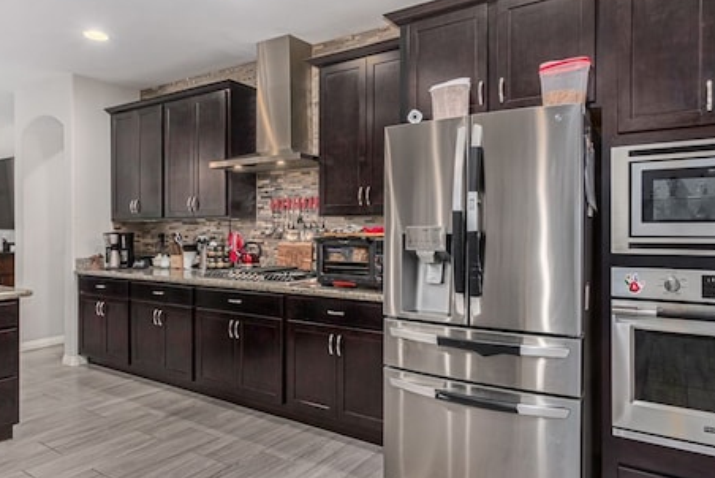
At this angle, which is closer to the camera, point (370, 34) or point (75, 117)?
point (370, 34)

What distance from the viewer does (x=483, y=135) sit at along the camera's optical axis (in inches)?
85.7

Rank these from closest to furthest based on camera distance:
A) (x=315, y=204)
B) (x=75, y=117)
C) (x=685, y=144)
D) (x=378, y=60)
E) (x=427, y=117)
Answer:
(x=685, y=144), (x=427, y=117), (x=378, y=60), (x=315, y=204), (x=75, y=117)

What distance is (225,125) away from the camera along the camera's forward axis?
424 centimetres

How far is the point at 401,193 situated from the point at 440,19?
1.09 m

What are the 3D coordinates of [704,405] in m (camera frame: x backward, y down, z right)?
(-2.03, 0.70, 1.47)

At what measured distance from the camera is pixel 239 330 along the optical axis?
3.62m

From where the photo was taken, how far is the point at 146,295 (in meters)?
4.28

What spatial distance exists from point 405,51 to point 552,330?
1769 mm

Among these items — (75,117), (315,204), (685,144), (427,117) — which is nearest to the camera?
(685,144)

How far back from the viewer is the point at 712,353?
1991mm

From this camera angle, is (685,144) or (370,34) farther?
(370,34)

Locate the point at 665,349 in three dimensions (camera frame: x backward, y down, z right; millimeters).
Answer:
(-2088, 477, 1342)

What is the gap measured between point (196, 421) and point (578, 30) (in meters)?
3.38

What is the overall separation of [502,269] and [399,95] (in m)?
1.45

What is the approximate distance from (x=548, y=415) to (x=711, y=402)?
2.24 ft

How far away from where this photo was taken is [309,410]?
3306 millimetres

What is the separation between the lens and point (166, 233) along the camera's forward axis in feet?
17.3

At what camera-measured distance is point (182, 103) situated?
4.54 m

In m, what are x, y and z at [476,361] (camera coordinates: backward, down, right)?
(-2.23, 0.55, 0.55)

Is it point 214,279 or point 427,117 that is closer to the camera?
point 427,117

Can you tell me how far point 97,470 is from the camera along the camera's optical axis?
2846 millimetres

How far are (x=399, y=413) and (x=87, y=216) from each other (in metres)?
3.95
